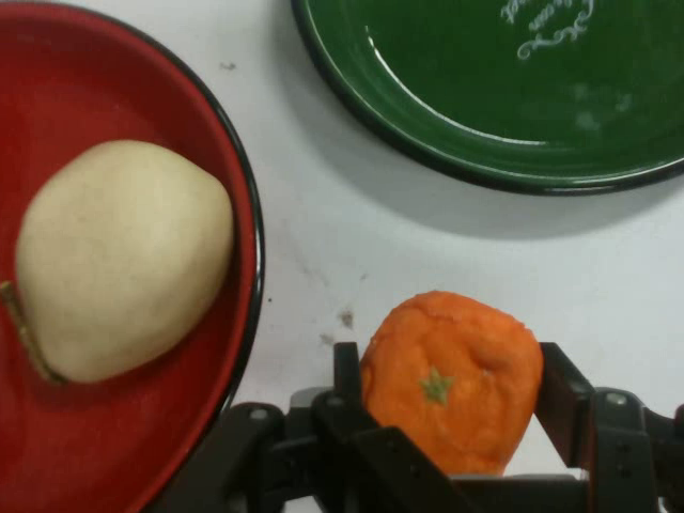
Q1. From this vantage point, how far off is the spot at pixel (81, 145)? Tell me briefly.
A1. It's about 29.5 cm away.

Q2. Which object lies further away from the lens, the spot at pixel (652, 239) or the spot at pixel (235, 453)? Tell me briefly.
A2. The farther one is the spot at pixel (652, 239).

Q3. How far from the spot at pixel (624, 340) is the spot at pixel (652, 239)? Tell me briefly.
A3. Straight line: 4.4 cm.

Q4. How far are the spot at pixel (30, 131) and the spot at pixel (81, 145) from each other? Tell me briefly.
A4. About 2.6 cm apart.

